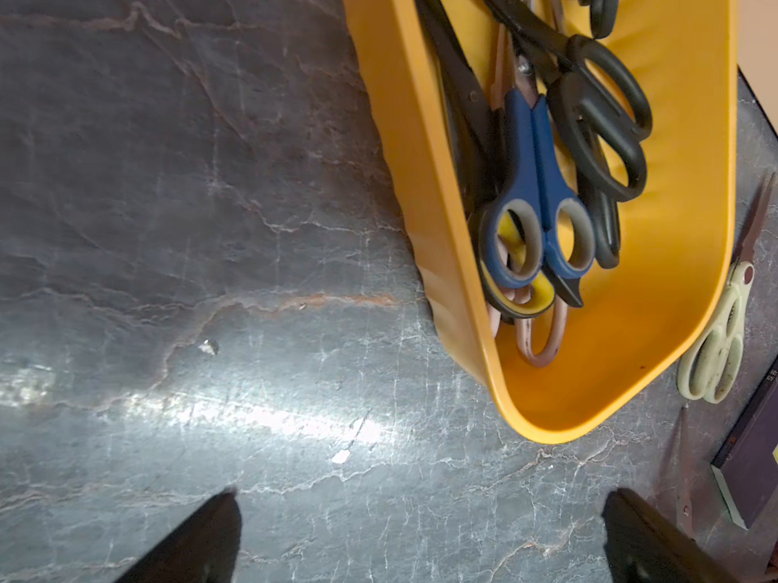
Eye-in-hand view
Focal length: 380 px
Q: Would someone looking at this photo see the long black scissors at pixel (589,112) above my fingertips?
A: Yes.
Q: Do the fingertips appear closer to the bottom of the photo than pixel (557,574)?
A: No.
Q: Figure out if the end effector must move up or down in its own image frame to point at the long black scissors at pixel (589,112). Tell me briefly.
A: Move the hand up.
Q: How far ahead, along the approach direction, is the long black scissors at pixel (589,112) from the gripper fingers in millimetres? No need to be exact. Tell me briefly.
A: 127 mm along the approach axis.
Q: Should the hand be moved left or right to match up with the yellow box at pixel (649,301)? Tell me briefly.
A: Right, no doubt.
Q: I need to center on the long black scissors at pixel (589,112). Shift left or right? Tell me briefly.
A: Right, no doubt.
